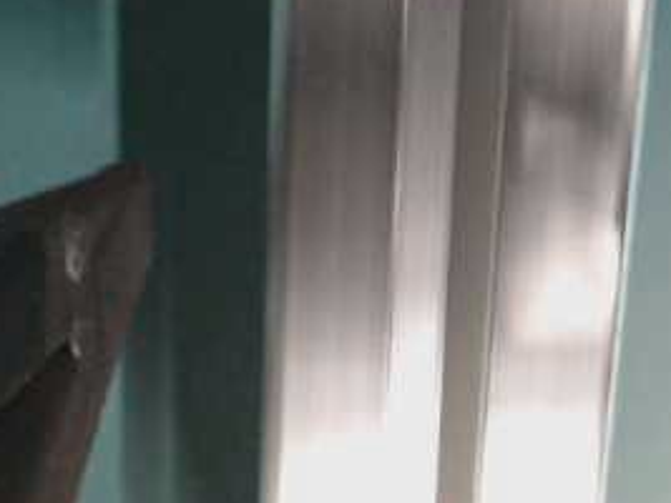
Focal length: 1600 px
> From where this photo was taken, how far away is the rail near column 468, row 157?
0.125 m
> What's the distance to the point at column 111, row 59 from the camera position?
0.168 m
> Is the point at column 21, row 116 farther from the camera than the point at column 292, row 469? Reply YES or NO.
YES
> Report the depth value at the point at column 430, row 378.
0.132 m
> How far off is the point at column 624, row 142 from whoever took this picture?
0.122 m
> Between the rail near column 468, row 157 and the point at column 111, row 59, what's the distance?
0.056 m
